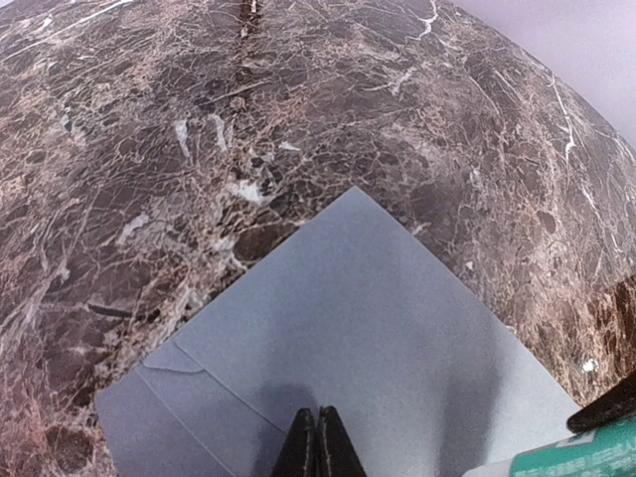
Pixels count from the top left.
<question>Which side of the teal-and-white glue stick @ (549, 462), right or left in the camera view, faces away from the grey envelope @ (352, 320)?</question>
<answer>right</answer>
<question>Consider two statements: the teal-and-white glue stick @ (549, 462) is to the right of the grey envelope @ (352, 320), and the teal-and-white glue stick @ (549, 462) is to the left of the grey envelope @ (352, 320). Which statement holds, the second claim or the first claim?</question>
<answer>the first claim</answer>
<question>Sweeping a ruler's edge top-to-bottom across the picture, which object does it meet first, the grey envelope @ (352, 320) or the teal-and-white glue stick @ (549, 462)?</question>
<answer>the grey envelope</answer>
